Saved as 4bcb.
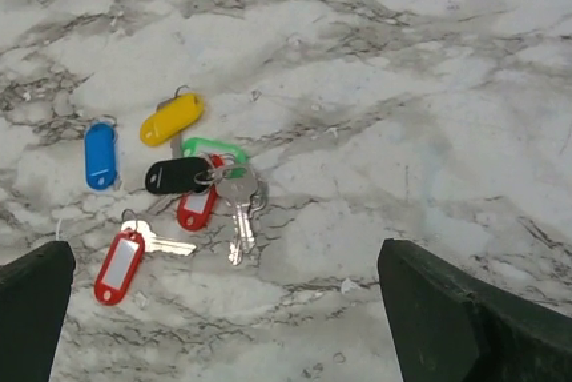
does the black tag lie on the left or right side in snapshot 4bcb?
left
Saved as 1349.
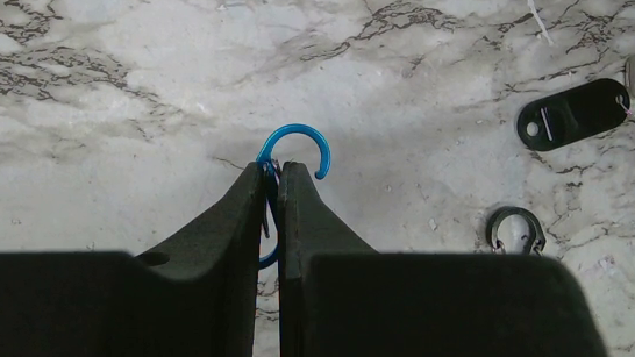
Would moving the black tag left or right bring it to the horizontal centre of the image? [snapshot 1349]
left
